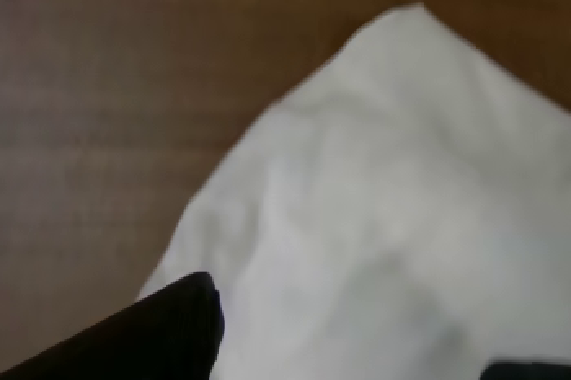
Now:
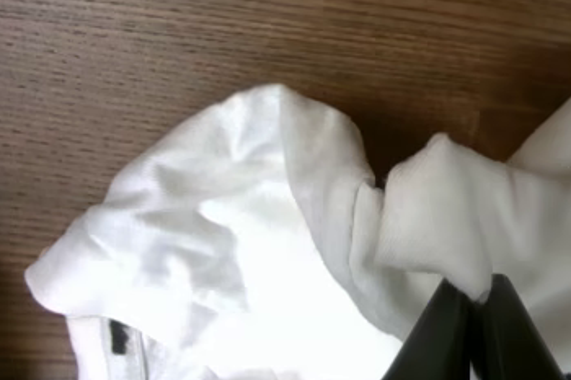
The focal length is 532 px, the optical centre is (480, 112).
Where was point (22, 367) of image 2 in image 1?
out of view
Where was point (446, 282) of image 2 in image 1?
on the gripper
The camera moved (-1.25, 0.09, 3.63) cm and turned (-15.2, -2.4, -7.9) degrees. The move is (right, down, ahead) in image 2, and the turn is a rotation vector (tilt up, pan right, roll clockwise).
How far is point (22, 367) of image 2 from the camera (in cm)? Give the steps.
Match in image 1: out of view, so can't triangulate
Depth by eye ~ 15.7 cm
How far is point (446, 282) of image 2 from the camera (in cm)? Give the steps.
Match in image 1: it moves with the camera, so can't triangulate
Depth by eye ~ 8.7 cm
